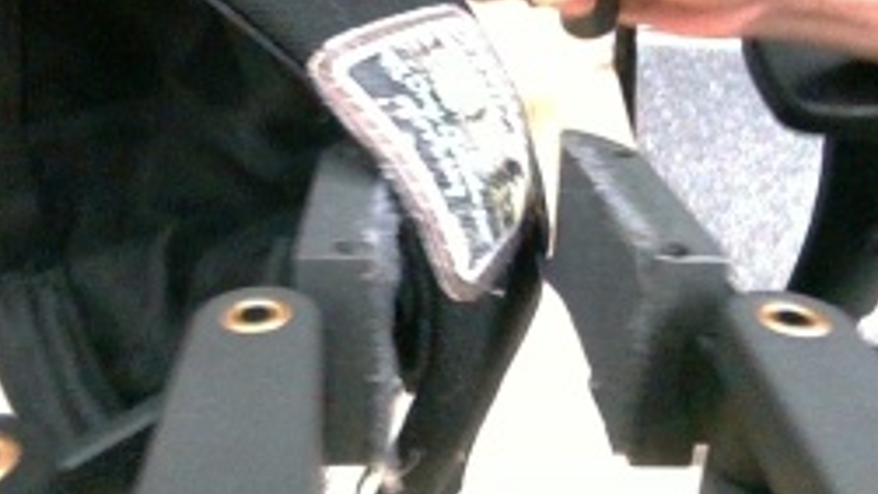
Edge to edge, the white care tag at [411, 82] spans 0.032 m.
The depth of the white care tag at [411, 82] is 0.091 m.
